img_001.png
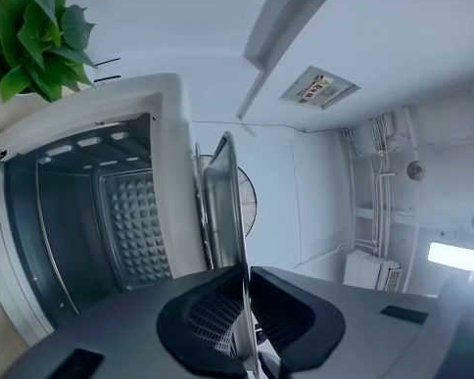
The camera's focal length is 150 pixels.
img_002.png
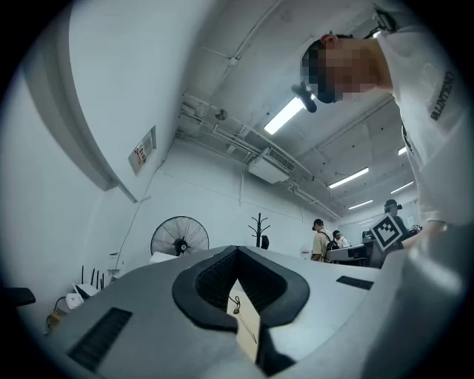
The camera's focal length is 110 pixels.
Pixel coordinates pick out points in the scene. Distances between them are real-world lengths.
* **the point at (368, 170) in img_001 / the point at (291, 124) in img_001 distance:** 1.24 m
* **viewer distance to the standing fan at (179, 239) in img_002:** 1.29 m
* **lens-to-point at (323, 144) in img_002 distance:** 2.14 m
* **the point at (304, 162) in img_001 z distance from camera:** 1.72 m
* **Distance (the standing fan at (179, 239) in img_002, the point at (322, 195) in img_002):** 5.10 m
